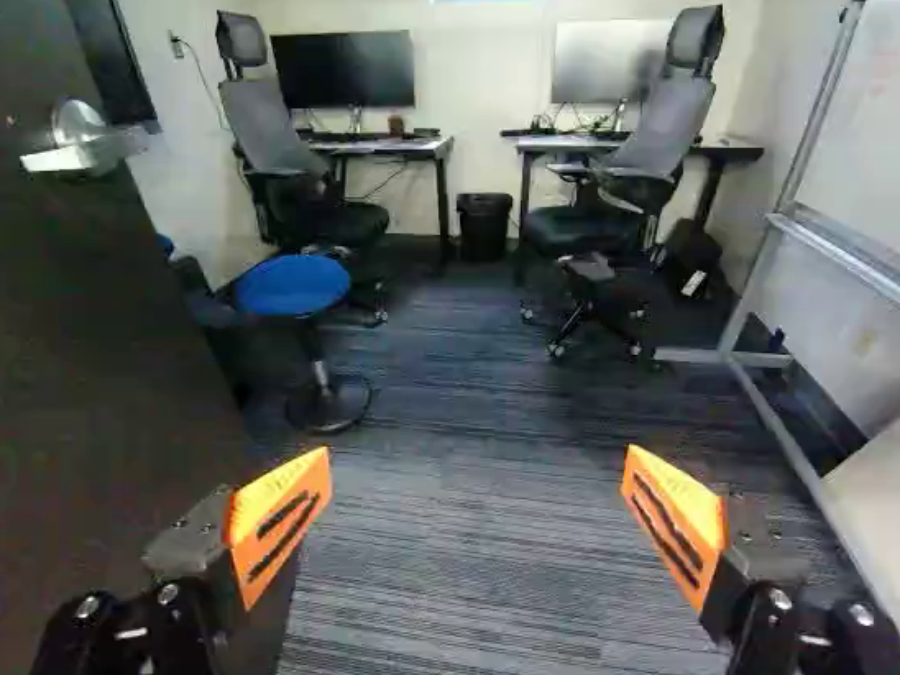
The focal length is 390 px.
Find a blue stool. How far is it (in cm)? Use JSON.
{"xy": [286, 286], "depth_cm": 114.5}
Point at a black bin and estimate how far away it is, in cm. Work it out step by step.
Pixel: (483, 211)
Edges: (460, 227), (506, 227)
Size in pixels = 506 - 460 = 46 px
True size ≈ 30.6 cm
Distance from the camera = focal length * true size / size in pixels = 390 * 30.6 / 46 = 259.4 cm
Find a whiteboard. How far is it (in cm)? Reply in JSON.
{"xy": [892, 169], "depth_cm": 87.9}
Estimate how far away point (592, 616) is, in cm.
93.8
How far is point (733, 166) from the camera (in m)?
2.201
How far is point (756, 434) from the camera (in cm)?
139.2
